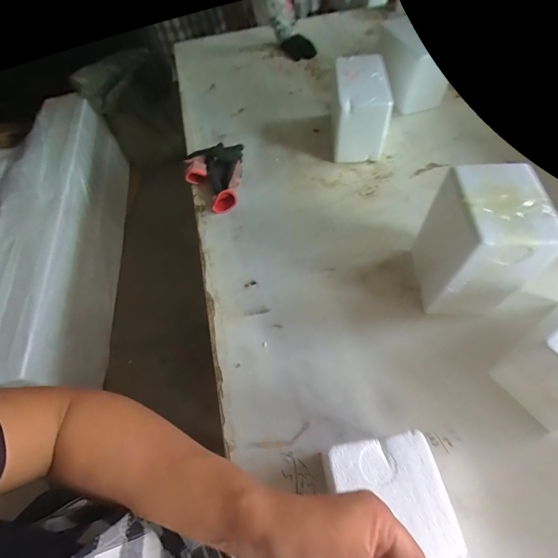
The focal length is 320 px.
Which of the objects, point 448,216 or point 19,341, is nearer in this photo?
point 448,216

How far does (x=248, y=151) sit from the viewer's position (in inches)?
31.43

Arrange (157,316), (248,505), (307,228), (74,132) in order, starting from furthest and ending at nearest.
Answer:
(157,316) → (74,132) → (307,228) → (248,505)

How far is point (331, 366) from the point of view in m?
0.57

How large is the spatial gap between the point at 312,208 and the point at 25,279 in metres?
0.93

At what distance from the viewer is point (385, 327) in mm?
585

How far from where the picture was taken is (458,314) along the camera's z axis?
0.56m

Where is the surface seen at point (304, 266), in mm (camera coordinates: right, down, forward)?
(52, -26, 653)

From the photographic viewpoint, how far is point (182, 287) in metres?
1.61

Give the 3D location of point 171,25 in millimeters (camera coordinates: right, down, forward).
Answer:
(-457, -1076, 1342)

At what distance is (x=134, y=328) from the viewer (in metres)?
1.51

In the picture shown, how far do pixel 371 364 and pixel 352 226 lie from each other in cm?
29.5

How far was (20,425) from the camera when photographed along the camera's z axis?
8.51 inches

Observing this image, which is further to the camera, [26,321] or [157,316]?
[157,316]

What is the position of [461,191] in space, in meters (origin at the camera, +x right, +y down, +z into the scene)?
(0.258, -0.124, 0.445)

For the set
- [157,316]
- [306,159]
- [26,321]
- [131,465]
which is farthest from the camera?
[157,316]

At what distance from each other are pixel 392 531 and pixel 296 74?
45.34 inches

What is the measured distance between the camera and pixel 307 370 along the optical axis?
0.57 metres

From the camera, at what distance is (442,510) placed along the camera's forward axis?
0.32 meters

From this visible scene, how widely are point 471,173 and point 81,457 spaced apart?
0.56 m

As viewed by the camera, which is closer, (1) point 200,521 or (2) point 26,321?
(1) point 200,521

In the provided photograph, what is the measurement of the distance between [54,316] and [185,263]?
0.62 meters
